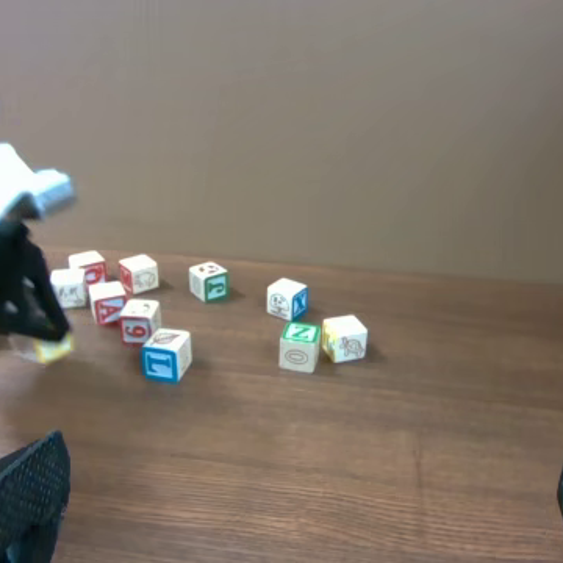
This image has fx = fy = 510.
Input: For the blue-lettered cube at <286, 291> to reach the location of the baseball cube at <343, 338>, what distances along the camera's left/right, up/down and forward/back are needed? Report lengths in inches. Round it.
Output: 2 in to the right; 2 in down; 3 in back
Input: Is the baseball cube at <343, 338> under 3 in across? (Y/N)
Output: Y
